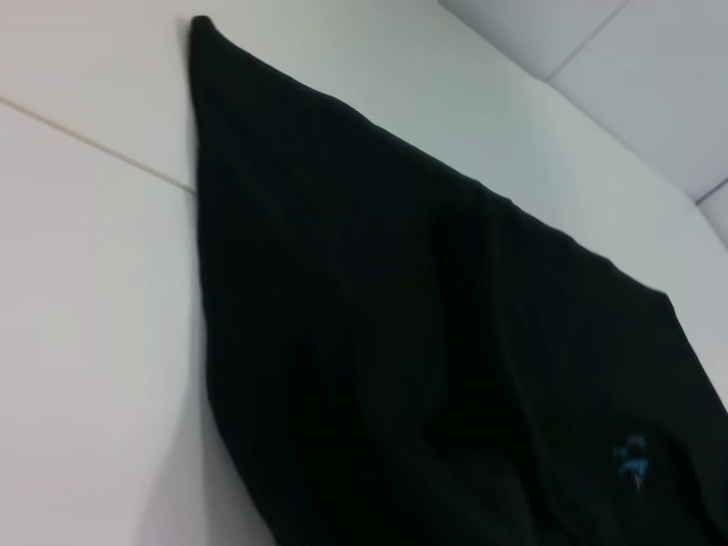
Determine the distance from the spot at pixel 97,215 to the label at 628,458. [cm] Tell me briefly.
Around 34.3 cm, point to point.

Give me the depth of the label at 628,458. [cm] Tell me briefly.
43.5 cm or so.

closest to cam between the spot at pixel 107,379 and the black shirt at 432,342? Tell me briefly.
The spot at pixel 107,379 is the nearer one.

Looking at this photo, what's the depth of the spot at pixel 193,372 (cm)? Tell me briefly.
25.7 cm from the camera.

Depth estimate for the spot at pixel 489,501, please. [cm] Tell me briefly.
Roughly 31.8 cm.

